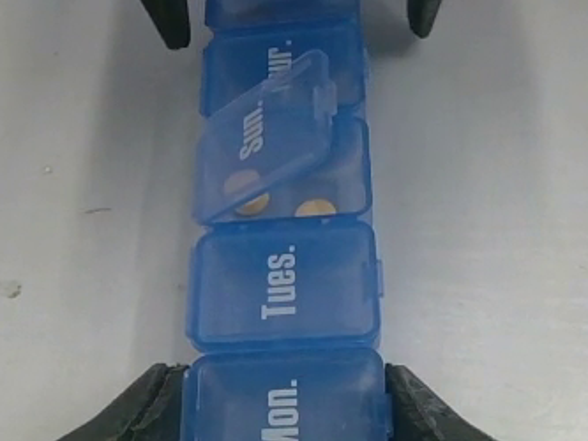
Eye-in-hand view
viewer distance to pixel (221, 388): 0.132 m
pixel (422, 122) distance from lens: 0.187 m
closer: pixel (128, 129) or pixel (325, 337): Pixel (325, 337)
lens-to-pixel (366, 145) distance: 0.157 m
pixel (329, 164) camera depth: 0.154 m
